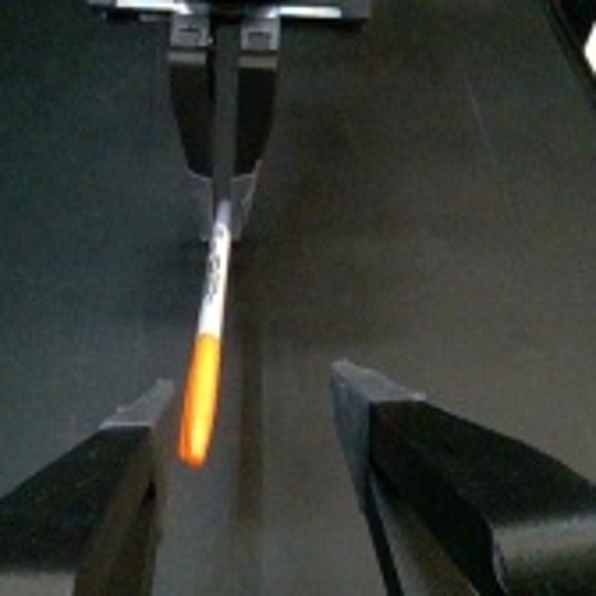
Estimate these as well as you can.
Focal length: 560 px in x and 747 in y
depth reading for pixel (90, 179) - 42 centimetres.
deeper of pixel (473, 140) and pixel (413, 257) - Pixel (473, 140).
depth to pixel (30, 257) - 37 centimetres.
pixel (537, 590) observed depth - 7 centimetres.
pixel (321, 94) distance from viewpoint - 50 centimetres.
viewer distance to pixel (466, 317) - 39 centimetres.
